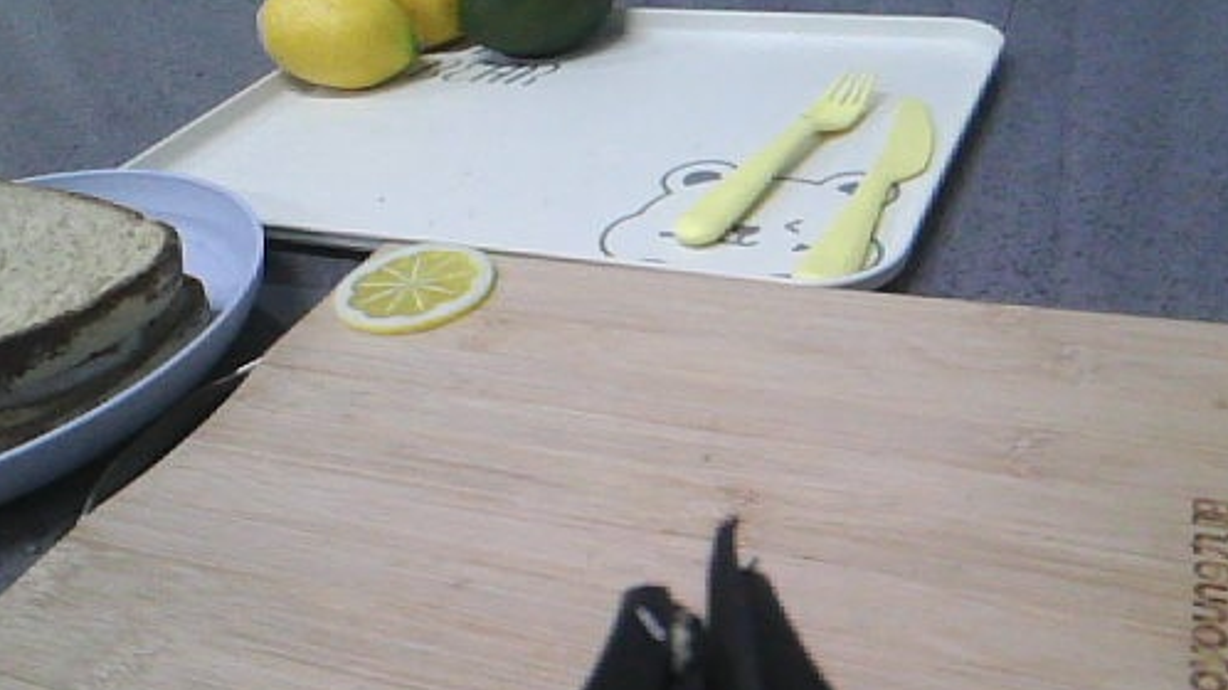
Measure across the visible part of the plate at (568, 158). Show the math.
True span: about 37.8 cm
Edges: (187, 128), (953, 154)
Span in pixels = sqrt((953 - 187)^2 + (154 - 128)^2) = 766 px
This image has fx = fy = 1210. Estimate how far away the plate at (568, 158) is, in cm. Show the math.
Depth = focal length * true span / span in pixels = 1210 * 37.8 / 766 = 59.7 cm
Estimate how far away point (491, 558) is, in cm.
32.7
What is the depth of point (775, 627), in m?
0.101
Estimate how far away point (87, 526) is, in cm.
35.7
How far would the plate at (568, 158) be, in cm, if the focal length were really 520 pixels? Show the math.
Depth = focal length * true span / span in pixels = 520 * 37.8 / 766 = 25.7 cm
